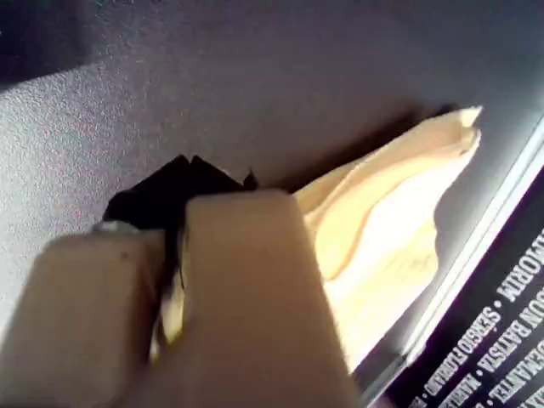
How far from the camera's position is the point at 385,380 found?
0.784 m

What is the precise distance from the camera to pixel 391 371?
31.04 inches
